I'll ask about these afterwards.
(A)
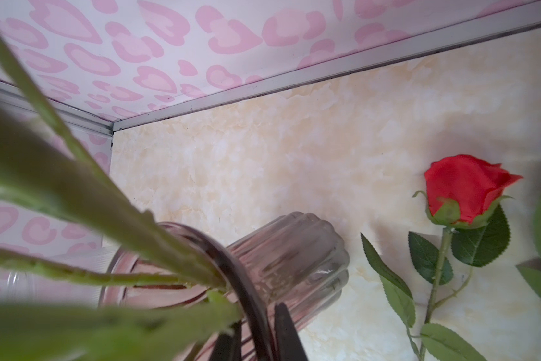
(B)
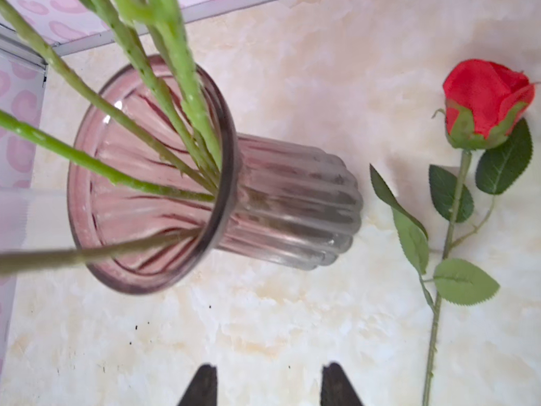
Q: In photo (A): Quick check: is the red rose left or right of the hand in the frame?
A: right
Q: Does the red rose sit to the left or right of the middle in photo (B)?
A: right
